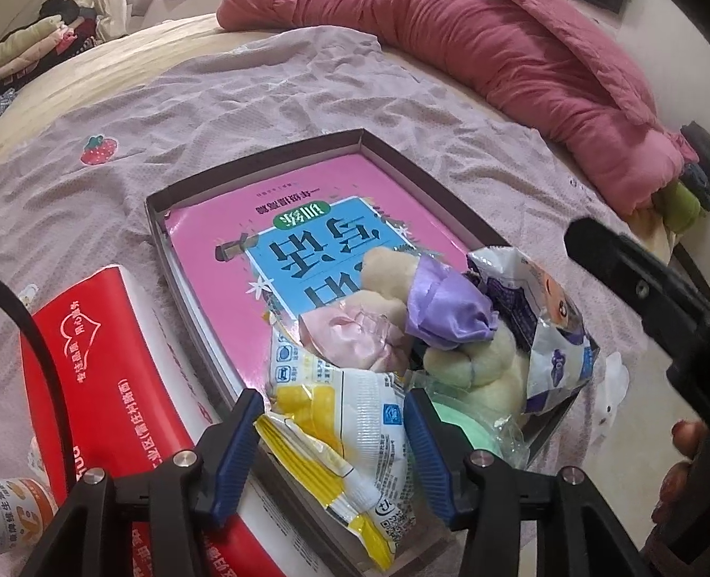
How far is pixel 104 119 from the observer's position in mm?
338

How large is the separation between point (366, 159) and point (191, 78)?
389mm

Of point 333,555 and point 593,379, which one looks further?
point 593,379

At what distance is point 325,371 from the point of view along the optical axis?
0.108 m

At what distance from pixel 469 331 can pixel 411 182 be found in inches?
7.88

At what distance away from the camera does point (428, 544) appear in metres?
0.122

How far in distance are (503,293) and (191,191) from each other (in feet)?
0.805

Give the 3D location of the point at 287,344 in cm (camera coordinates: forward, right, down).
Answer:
(11.2, -2.4, 2.0)

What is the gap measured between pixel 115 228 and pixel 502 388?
0.320 meters

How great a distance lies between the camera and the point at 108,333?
0.333 ft

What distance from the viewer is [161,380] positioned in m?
0.099

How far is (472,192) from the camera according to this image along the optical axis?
31.5 cm

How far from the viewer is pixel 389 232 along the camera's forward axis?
26.6 centimetres

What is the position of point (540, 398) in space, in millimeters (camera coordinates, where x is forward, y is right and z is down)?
(131, 90, 51)

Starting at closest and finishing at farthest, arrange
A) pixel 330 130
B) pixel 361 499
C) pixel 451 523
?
pixel 451 523, pixel 361 499, pixel 330 130

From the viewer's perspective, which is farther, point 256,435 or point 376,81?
point 376,81

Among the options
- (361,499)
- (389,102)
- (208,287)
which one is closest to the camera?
(361,499)

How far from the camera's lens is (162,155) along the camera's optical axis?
29.0 cm

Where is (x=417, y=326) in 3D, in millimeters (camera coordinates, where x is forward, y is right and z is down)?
(141, 27, 17)

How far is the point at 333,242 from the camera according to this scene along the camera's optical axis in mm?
250

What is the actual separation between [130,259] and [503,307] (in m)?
0.269

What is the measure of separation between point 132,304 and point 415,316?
0.409 ft

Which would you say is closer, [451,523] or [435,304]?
[451,523]
